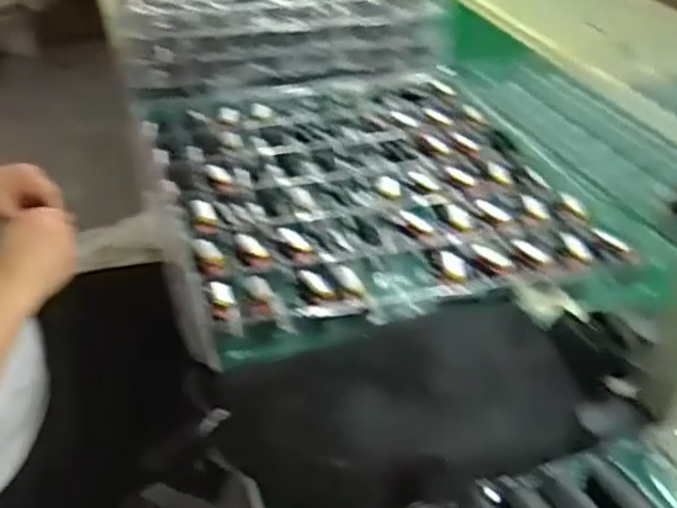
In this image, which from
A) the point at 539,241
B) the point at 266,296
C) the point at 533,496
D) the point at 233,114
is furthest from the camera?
the point at 233,114

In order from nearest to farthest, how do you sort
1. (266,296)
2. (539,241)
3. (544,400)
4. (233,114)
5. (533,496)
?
(533,496), (544,400), (266,296), (539,241), (233,114)

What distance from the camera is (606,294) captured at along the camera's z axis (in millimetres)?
798

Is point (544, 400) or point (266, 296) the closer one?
point (544, 400)

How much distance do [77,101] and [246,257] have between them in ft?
7.225

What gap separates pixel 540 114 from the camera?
3.473ft

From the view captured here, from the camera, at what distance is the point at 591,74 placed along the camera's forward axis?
46.00 inches

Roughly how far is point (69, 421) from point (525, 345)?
0.437 meters

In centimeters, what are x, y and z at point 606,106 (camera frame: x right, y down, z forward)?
(35.2, -20.1, 108.6)

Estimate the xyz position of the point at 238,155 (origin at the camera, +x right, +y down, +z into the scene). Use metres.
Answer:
(-0.121, -0.118, 0.881)

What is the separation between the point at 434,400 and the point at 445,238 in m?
0.269

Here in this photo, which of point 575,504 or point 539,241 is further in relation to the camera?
point 539,241

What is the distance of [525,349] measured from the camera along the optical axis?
59.0cm

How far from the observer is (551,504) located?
525 mm

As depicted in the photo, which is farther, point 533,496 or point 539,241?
point 539,241

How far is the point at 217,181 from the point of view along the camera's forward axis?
0.830m

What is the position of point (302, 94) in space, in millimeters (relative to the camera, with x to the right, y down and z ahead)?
(-51, -221, 1026)

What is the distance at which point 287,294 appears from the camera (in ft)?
2.254

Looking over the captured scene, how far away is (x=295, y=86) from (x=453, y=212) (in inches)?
13.51

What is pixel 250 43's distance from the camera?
105.2cm

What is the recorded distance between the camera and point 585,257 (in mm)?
771

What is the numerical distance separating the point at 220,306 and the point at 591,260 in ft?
1.182

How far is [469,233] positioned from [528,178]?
0.478 feet
